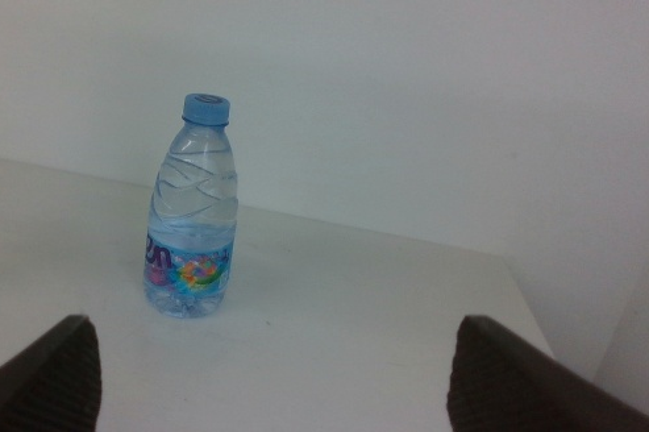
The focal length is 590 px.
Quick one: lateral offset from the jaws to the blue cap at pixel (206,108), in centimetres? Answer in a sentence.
The TCP must translate sideways to align with the blue cap at pixel (206,108), by 3.7 cm left.

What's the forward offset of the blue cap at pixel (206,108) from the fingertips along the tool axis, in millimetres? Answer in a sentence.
The forward distance from the fingertips along the gripper's pointing direction to the blue cap at pixel (206,108) is 302 mm.

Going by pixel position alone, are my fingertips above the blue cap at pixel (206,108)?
No.

